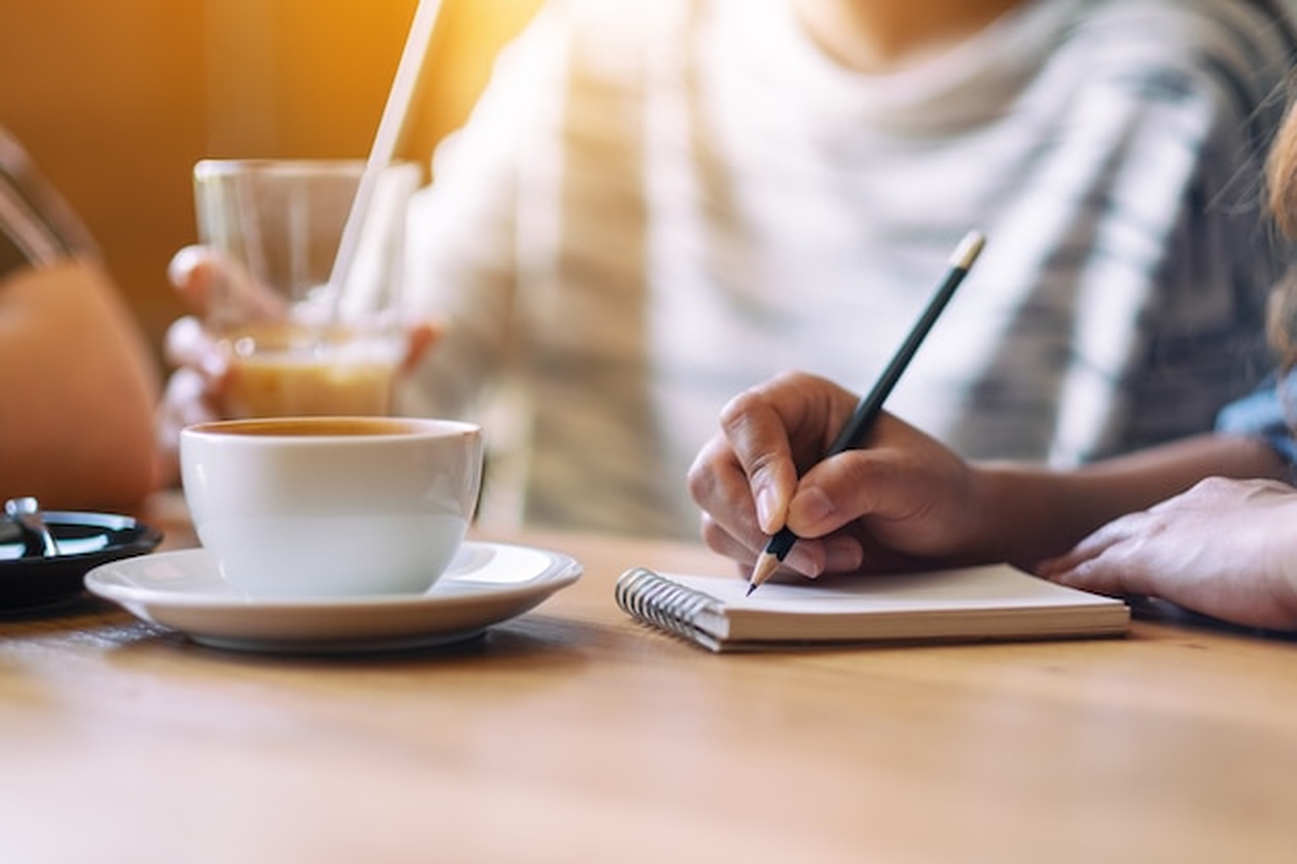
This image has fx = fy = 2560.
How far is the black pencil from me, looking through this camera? About 86.4 centimetres.
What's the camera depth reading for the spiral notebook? About 77.7 centimetres.
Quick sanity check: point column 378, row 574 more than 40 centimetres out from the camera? Yes.
